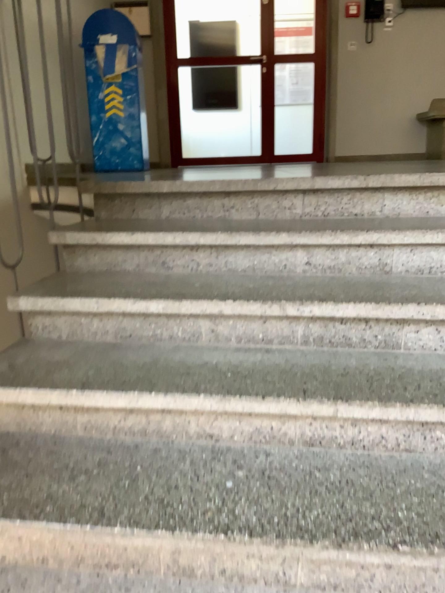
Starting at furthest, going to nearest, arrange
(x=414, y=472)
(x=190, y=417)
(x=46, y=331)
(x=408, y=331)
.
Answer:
(x=46, y=331)
(x=408, y=331)
(x=190, y=417)
(x=414, y=472)

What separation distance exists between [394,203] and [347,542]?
1273 mm

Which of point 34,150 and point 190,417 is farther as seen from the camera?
point 34,150

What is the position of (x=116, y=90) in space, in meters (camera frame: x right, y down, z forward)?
(-0.75, -1.42, 3.51)

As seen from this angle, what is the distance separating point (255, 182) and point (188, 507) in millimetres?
1355

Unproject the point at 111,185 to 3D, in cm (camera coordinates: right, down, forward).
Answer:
(-49, -47, 220)

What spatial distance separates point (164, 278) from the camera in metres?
1.79

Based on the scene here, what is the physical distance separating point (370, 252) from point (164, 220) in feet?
2.59

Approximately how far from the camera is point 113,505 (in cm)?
113

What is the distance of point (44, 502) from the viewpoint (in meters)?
1.15

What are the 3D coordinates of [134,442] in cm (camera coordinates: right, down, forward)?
(-24, 42, 136)

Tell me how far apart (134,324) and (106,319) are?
10 cm

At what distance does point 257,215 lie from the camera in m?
1.88

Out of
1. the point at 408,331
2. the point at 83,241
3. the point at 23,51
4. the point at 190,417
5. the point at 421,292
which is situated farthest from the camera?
the point at 23,51

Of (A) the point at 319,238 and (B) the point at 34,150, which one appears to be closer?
(A) the point at 319,238

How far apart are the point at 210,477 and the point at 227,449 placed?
118mm

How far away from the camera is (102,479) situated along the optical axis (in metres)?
1.22

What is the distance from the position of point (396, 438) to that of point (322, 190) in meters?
1.06

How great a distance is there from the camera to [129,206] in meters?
2.10

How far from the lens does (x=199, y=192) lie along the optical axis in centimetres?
207

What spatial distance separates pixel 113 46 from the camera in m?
3.44

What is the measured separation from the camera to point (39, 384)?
1.40 meters

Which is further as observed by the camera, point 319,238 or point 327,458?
point 319,238
